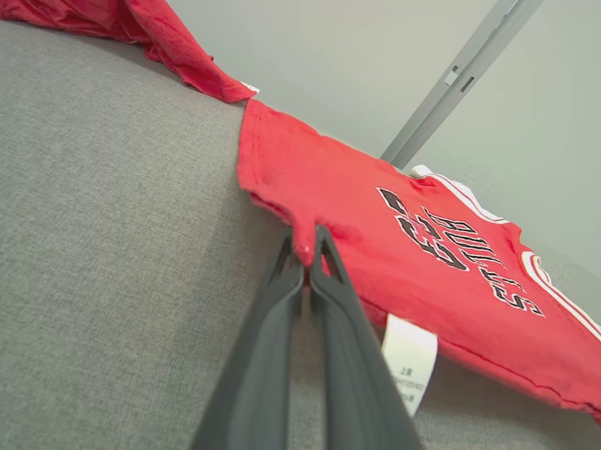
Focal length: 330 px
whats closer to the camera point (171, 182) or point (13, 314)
point (13, 314)
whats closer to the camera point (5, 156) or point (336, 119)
point (5, 156)
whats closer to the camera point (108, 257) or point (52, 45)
point (108, 257)
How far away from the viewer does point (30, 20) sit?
29.5 centimetres
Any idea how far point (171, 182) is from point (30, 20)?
25.2 centimetres
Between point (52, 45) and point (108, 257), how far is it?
25.8 centimetres
